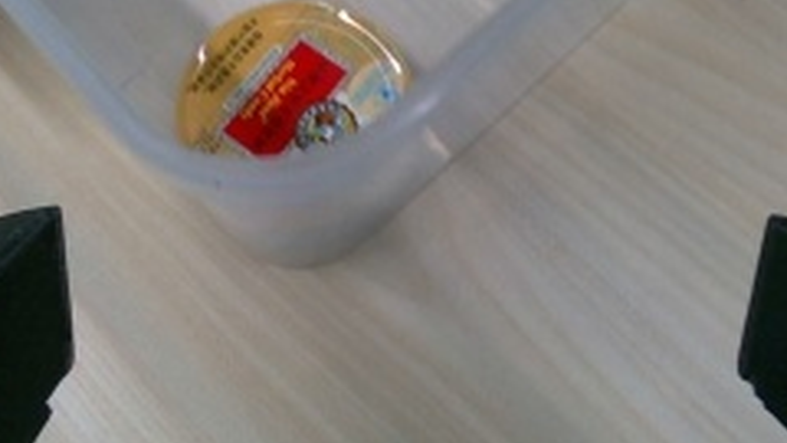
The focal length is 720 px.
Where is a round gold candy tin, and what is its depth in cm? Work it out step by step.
Location: (296, 73)
Edge pixels: (185, 78), (408, 78)
Apparent span = 408 - 185 = 223 px
Physical span ≈ 6.6 cm
Depth = focal length · physical span / apparent span = 720 · 6.6 / 223 = 21.3 cm
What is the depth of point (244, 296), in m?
0.22
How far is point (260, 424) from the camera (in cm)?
20.4
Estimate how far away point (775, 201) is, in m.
0.22
